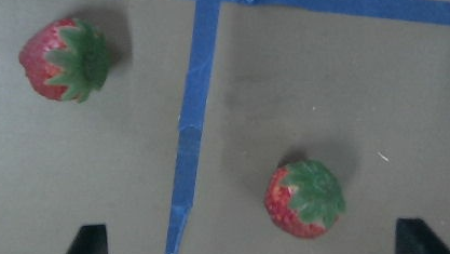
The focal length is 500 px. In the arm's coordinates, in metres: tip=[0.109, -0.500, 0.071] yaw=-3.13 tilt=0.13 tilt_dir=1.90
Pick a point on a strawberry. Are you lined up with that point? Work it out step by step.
Strawberry: at (64, 61)
Where the gripper would land: (232, 150)
Gap right in the picture ~ -0.062 m
Gap up in the picture ~ 0.052 m
Picture right, in the arm's axes = (cos(yaw), sin(yaw)) = (cos(-3.13), sin(-3.13)) = (-1.000, -0.012)
Picture up, in the arm's axes = (-sin(yaw), cos(yaw)) = (0.012, -1.000)
Move = gap right * picture right + gap up * picture up = -0.062 * (-1.000, -0.012) + 0.052 * (0.012, -1.000) = (0.063, -0.051) m
Target = tip + move = (0.109, -0.500) + (0.063, -0.051) = (0.172, -0.551) m
Length of the move = sqrt(0.063**2 + (-0.051)**2) = 0.081 m
Lined up (within 0.02 m)? 0.081 >= 0.02, so no
